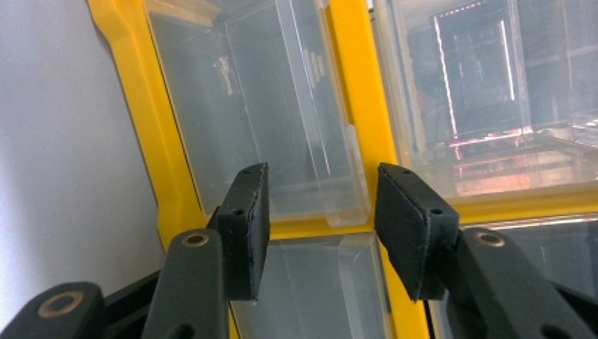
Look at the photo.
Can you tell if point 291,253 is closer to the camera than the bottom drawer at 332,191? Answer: no
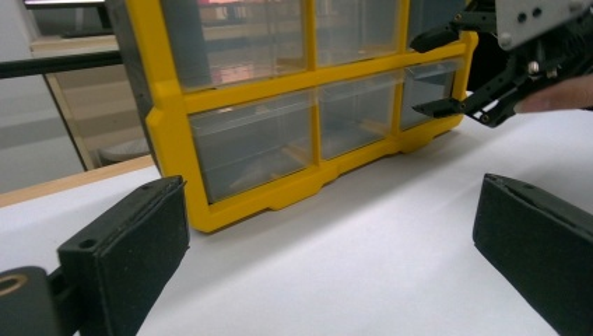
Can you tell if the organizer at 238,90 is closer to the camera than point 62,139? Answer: yes
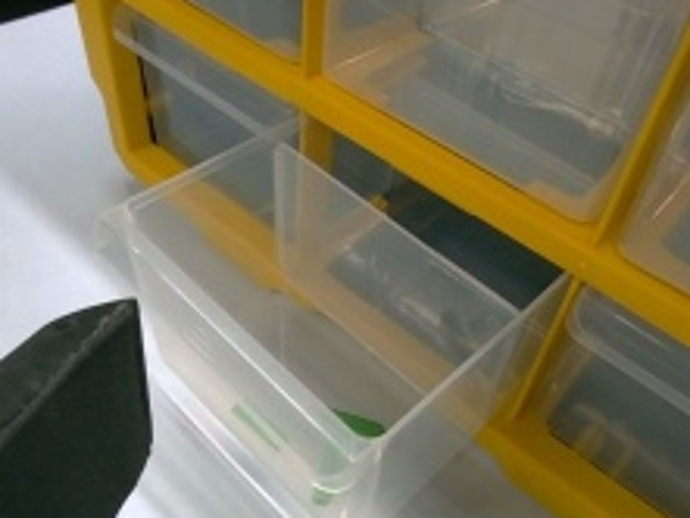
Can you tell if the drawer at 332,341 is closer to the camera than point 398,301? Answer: no
